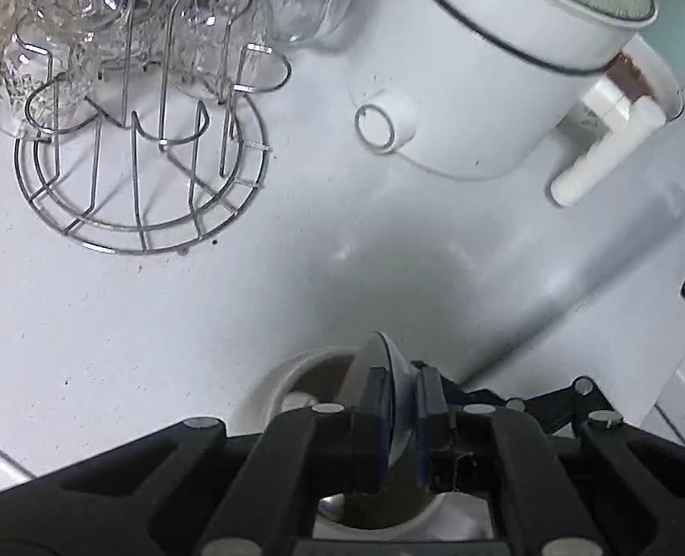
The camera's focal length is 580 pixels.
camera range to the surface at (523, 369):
0.371 meters
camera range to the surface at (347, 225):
0.381 meters
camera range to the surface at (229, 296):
0.334 meters
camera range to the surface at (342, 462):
0.099 meters
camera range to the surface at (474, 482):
0.103 meters
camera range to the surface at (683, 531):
0.059 meters
